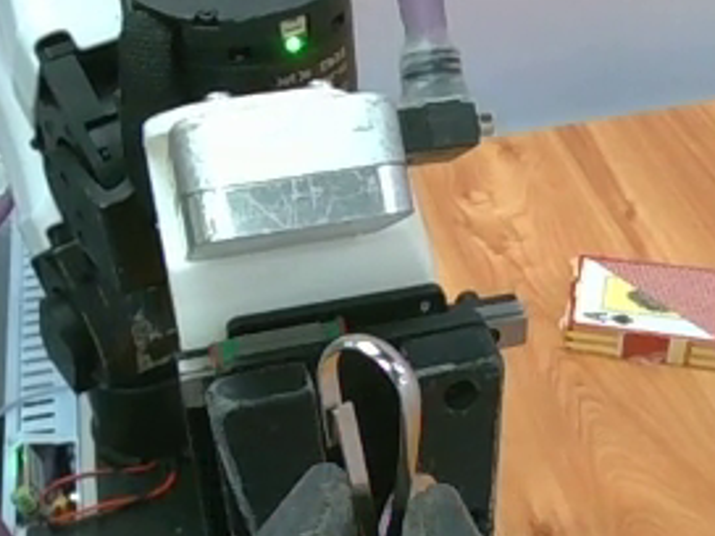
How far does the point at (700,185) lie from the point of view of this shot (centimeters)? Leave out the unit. 75.7
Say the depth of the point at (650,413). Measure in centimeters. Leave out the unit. 60.1
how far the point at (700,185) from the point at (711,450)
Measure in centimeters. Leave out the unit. 24.0
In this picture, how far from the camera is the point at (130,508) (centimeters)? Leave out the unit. 56.1
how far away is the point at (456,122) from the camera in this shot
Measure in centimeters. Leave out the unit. 21.4
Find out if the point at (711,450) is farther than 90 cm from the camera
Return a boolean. False
